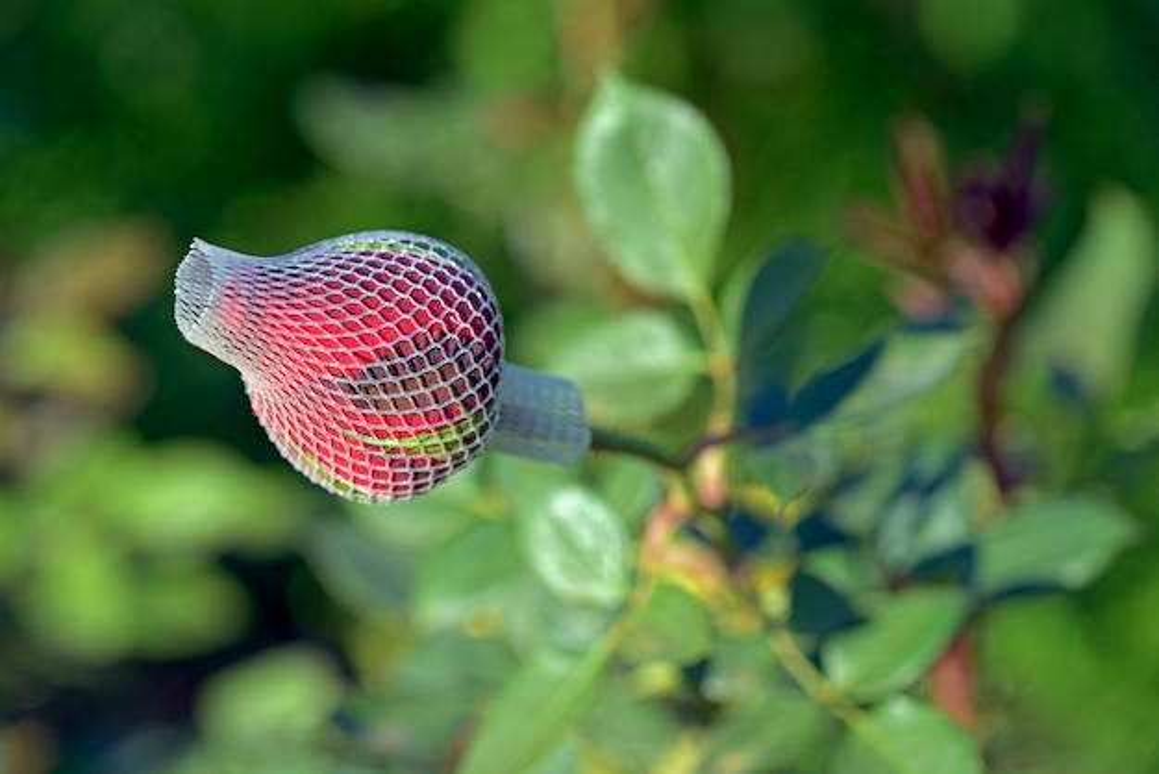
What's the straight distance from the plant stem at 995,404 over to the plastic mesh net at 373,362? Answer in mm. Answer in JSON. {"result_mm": 158}
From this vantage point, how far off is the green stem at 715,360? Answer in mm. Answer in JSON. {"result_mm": 442}
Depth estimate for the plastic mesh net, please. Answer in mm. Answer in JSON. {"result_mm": 349}
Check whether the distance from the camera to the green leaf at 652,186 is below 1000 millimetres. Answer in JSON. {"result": true}
